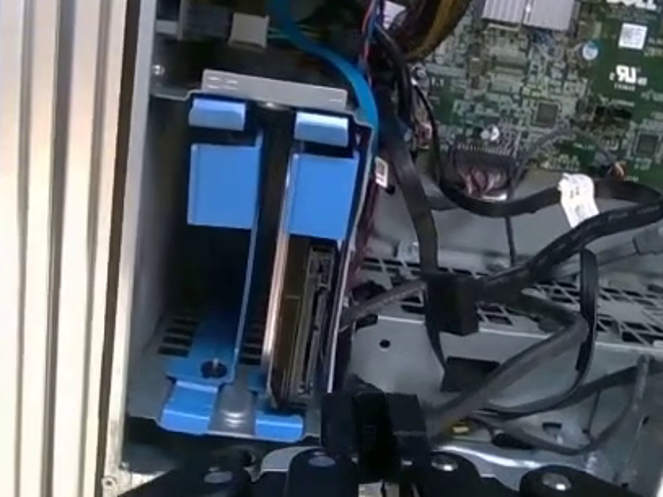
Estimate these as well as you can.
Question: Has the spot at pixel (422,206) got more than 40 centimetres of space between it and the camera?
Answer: no

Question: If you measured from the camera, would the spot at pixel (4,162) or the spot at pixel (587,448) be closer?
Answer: the spot at pixel (587,448)

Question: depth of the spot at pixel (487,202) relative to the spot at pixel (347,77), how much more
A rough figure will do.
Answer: approximately 10 centimetres

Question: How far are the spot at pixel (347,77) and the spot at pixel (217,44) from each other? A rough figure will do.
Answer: approximately 5 centimetres

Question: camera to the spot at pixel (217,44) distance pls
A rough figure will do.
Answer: approximately 23 centimetres

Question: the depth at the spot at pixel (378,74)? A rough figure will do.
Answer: approximately 26 centimetres

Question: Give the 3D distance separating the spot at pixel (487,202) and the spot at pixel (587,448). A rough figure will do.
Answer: approximately 13 centimetres

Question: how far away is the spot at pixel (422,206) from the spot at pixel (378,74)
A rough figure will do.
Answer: approximately 6 centimetres

